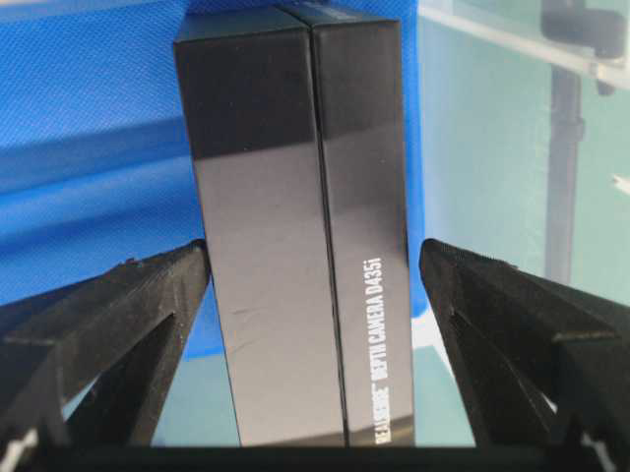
depth of the black rectangular box at (296, 225)
approx. 150 millimeters
Tell me how far into the scene point (57, 112) sits, measured from the camera.
approx. 211 millimeters
How much is the distance from point (57, 112) to the black rectangular box at (296, 225)?
approx. 110 millimeters
Which is more close to camera, point (22, 228) or point (113, 29)?
point (113, 29)
When you look at this picture and think about how far things are from the camera, which would you say is nearer, point (21, 110) or point (504, 408)?
point (504, 408)
Roughly how far is point (22, 228) from point (346, 113) in the actual scene?
approx. 150 millimeters
Compared with point (31, 403), is point (346, 113) farther from the camera? Return a boolean.
true
